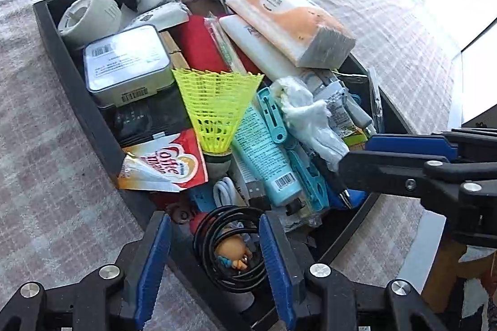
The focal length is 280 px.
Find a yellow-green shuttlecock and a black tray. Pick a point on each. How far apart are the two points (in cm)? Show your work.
Yellow-green shuttlecock: at (217, 99), depth ~ 18.6 cm
Black tray: at (244, 327), depth ~ 14.9 cm
Offset across the image ~ 14.9 cm
Depth offset = 18.6 - 14.9 = 3.7 cm
Straight-line distance = sqrt(offset across the image**2 + depth offset**2) = sqrt(14.9**2 + 3.7**2) = 15.4 cm
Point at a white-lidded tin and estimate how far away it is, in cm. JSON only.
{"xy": [127, 65], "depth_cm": 19.9}
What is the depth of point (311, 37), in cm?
19.8
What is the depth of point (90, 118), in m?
0.18
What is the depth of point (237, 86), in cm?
18.8
